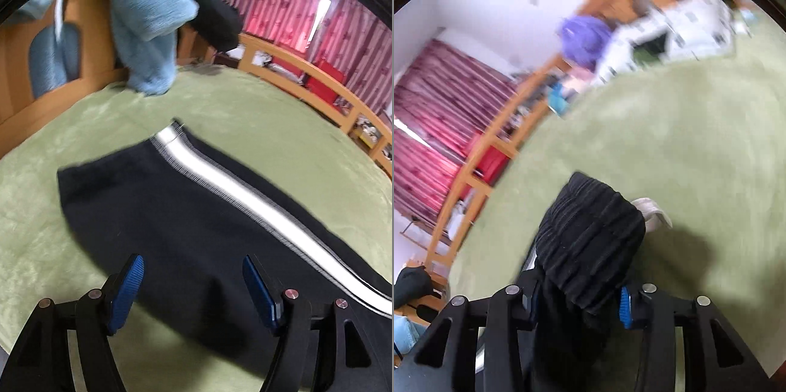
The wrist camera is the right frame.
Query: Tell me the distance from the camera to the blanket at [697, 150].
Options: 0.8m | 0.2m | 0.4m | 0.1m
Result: 0.2m
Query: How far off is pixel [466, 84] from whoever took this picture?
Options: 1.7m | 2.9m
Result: 1.7m
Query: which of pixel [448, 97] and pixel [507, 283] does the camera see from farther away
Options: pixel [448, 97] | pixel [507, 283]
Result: pixel [448, 97]
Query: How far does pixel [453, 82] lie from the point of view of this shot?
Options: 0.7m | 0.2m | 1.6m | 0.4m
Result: 1.6m
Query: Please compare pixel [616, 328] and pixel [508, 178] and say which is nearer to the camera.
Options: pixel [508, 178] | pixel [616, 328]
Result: pixel [616, 328]
